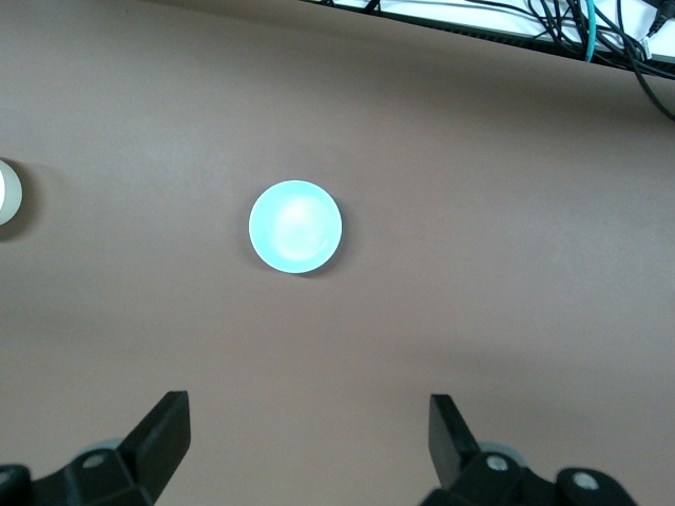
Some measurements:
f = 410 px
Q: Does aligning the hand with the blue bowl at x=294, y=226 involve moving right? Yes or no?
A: no
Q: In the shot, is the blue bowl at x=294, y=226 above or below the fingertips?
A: above
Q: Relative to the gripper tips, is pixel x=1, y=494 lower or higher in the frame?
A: lower
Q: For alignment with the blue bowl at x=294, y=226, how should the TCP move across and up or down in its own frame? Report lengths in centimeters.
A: left: 4.8 cm, then up: 5.2 cm
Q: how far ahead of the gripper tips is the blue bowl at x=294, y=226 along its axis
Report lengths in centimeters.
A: 41.1 cm
